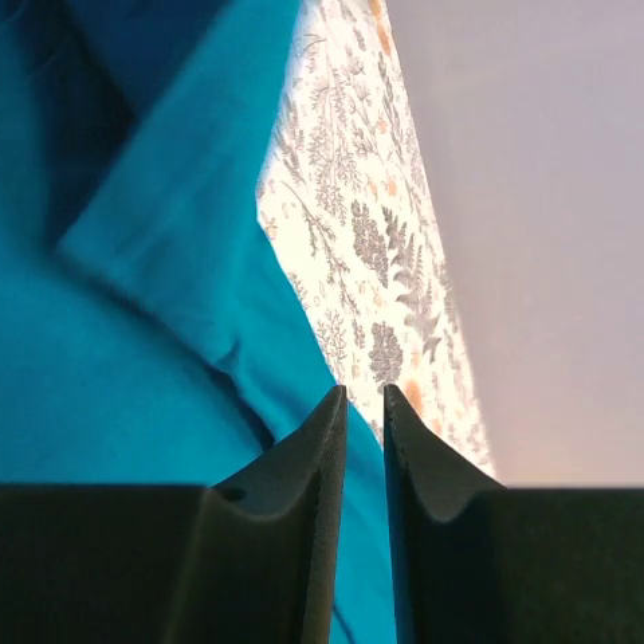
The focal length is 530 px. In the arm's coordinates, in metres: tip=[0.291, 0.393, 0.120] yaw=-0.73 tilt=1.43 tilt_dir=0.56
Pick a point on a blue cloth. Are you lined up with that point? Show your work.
Blue cloth: pixel (70, 383)
Where the gripper would land if it went straight down: (121, 427)
Gap right in the image ~ -0.023 m
Gap up in the image ~ 0.011 m
Image right, in the arm's axes = (cos(yaw), sin(yaw)) = (cos(-0.73), sin(-0.73)) = (0.745, -0.667)
Image up, in the arm's axes = (-sin(yaw), cos(yaw)) = (0.667, 0.745)
Move = gap right * image right + gap up * image up = -0.023 * (0.745, -0.667) + 0.011 * (0.667, 0.745) = (-0.010, 0.024) m
New position = tip + move = (0.291, 0.393) + (-0.010, 0.024) = (0.281, 0.417) m
Length of the move = sqrt((-0.010)**2 + 0.024**2) = 0.026 m
Lined up (within 0.02 m)? 0.026 >= 0.02, so no
